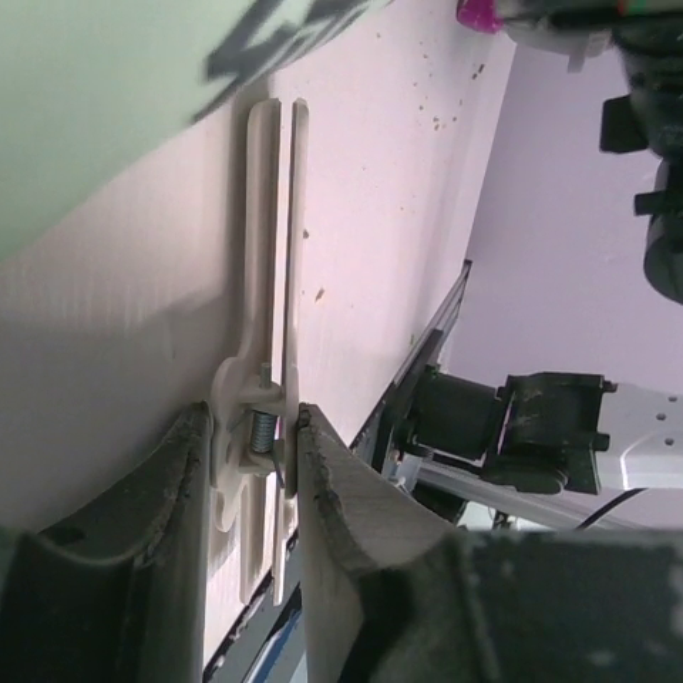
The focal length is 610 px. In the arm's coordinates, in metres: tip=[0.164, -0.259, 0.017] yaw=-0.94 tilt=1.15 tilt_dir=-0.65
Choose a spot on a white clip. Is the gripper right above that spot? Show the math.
White clip: pixel (252, 404)
Where the gripper would land: (255, 416)
Error right in the picture ≈ -0.001 m
Error up in the picture ≈ 0.004 m
Picture right, in the arm's axes = (cos(yaw), sin(yaw)) = (cos(-0.94), sin(-0.94)) = (0.590, -0.808)
Picture up, in the arm's axes = (-sin(yaw), cos(yaw)) = (0.808, 0.590)
Move = error right * picture right + error up * picture up = -0.001 * (0.590, -0.808) + 0.004 * (0.808, 0.590) = (0.003, 0.003) m
Target = tip + move = (0.164, -0.259) + (0.003, 0.003) = (0.167, -0.256) m
Distance to move = sqrt(0.003^2 + 0.003^2) = 0.004 m
Lined up (within 0.02 m)? 0.004 < 0.02, so yes
